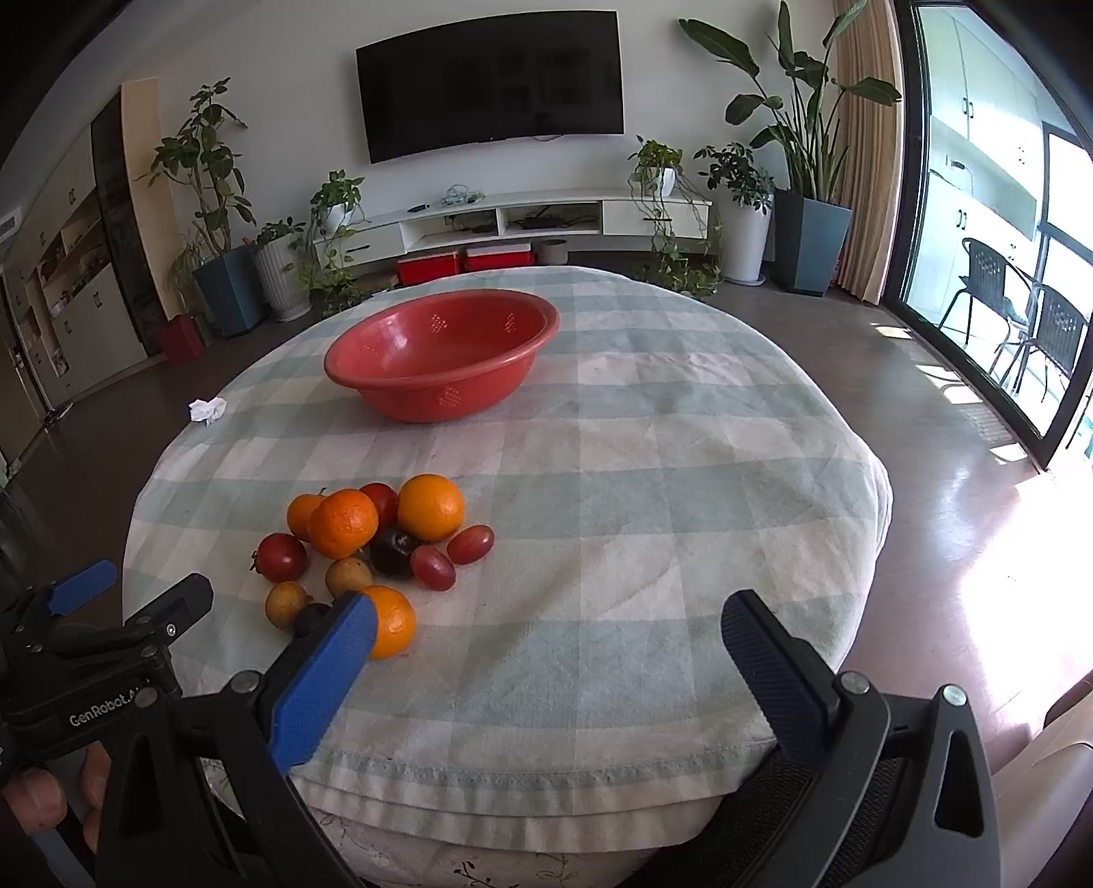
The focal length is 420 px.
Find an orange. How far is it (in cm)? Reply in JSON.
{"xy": [430, 504], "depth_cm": 22.1}
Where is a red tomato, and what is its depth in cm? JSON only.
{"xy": [279, 556], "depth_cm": 20.7}
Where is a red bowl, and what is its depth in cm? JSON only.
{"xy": [445, 356], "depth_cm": 39.5}
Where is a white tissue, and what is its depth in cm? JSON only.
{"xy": [214, 408], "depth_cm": 35.8}
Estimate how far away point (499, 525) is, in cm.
24.5
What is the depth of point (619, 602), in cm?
20.1
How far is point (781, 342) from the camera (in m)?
1.414
